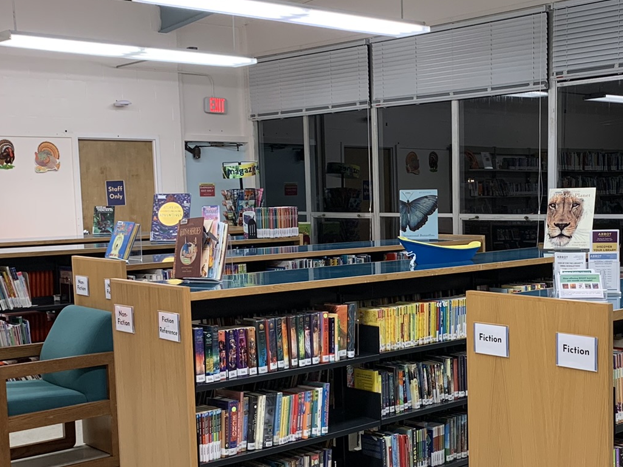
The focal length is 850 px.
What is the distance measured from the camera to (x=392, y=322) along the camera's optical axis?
4248mm

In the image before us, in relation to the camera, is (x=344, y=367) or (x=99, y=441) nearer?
(x=344, y=367)

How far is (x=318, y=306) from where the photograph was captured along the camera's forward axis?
434 centimetres

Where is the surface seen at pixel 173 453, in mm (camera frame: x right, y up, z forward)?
(-588, -953, 3748)

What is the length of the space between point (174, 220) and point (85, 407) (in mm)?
2432

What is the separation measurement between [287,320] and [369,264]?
93cm

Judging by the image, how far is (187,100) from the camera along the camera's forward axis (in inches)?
465

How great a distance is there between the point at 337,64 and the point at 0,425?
6716 millimetres

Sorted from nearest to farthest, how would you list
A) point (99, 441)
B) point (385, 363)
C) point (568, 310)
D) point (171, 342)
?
1. point (568, 310)
2. point (171, 342)
3. point (385, 363)
4. point (99, 441)

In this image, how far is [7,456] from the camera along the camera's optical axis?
482 centimetres

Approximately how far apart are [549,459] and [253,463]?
1.65 meters

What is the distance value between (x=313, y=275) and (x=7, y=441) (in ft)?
6.38

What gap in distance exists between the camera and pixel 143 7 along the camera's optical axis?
11366 mm

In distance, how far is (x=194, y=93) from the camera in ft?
38.7

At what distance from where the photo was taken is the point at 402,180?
9713mm

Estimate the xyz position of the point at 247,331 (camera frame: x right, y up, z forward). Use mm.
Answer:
(-276, -440, 3840)

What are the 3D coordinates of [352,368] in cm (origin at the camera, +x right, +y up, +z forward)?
(21, -70, 436)

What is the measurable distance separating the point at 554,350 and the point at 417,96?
675 centimetres

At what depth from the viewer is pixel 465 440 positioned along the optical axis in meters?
4.73

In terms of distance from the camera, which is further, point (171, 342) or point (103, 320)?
point (103, 320)

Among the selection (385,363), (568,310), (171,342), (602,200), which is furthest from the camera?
(602,200)

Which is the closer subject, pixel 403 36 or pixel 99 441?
pixel 99 441

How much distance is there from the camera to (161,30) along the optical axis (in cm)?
1141
